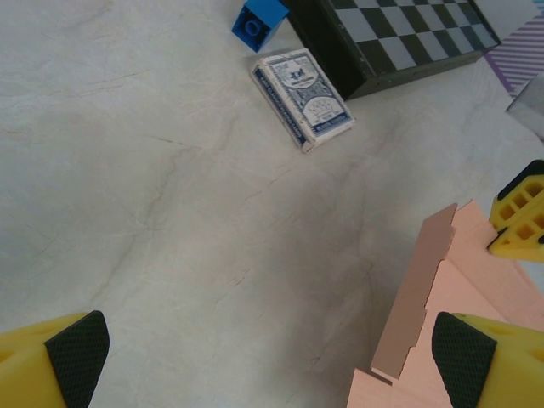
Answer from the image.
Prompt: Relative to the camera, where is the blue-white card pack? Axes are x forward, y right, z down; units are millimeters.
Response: [299, 29, -102]

